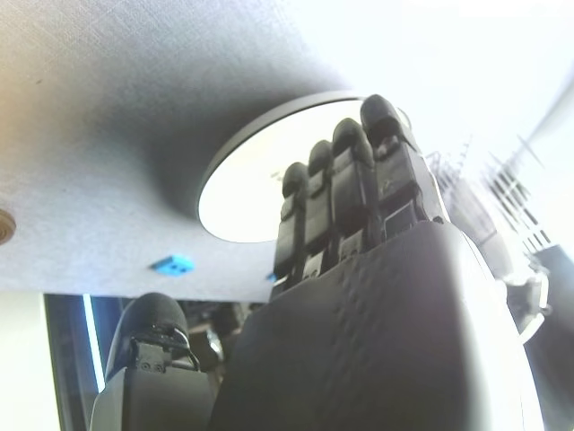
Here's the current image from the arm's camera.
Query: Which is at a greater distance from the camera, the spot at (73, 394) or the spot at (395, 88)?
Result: The spot at (73, 394).
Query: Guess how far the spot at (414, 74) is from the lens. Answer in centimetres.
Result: About 22.4 cm.
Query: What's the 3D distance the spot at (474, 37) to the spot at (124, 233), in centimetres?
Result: About 31.4 cm.
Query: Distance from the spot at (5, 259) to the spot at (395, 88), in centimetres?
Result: About 31.9 cm.
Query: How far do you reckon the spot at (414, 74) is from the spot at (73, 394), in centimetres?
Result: About 60.2 cm.
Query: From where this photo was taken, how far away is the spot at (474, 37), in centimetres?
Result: About 21.5 cm.
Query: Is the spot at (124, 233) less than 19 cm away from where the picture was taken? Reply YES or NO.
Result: NO.
